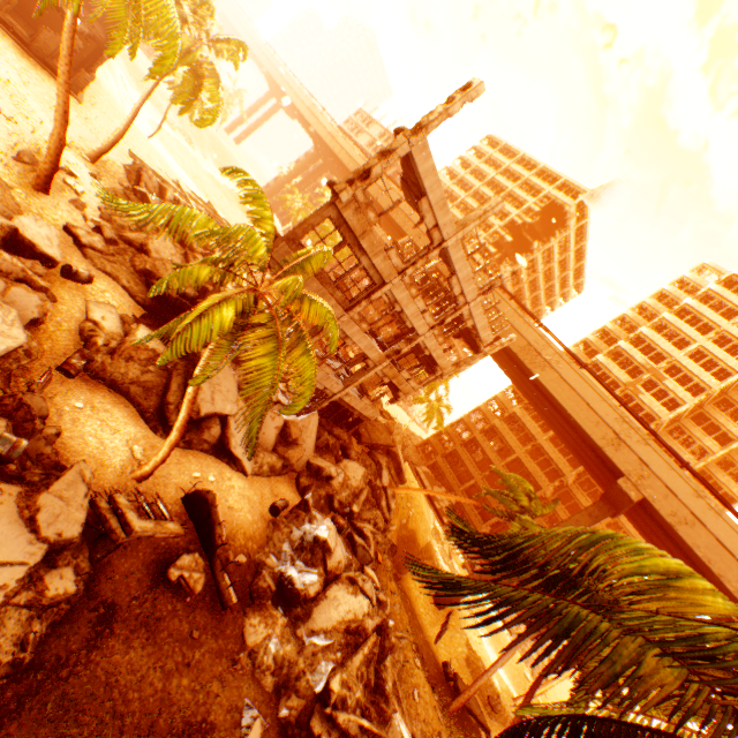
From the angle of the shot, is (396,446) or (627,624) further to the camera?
(396,446)

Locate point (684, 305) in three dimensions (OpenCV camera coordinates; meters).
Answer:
(38.25, -7.76, 44.75)

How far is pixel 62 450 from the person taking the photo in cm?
1006

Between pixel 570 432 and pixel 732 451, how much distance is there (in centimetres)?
2911

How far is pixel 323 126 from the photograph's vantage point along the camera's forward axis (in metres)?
62.8

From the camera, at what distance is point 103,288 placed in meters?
14.5

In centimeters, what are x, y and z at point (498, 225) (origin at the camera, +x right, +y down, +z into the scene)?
(2046, -2264, 5819)

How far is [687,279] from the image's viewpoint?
50.5 metres

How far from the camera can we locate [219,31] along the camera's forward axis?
46156 mm

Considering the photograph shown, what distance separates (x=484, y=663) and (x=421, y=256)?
31400 mm

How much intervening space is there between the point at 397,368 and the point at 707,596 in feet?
64.5

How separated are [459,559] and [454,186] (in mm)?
60031

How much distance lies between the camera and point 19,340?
9891 millimetres

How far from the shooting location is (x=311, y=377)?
10.7 meters

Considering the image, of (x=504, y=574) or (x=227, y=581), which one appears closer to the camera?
(x=504, y=574)

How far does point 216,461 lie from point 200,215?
9596 millimetres

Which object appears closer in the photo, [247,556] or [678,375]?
[247,556]

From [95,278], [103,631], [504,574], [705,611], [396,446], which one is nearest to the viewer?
[705,611]

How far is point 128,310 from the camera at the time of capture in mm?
15336

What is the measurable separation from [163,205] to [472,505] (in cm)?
4604

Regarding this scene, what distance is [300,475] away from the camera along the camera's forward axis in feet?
63.0

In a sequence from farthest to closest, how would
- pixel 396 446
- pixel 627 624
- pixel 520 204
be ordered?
pixel 520 204
pixel 396 446
pixel 627 624

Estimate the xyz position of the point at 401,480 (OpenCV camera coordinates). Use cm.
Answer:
(272, 921, 3055)
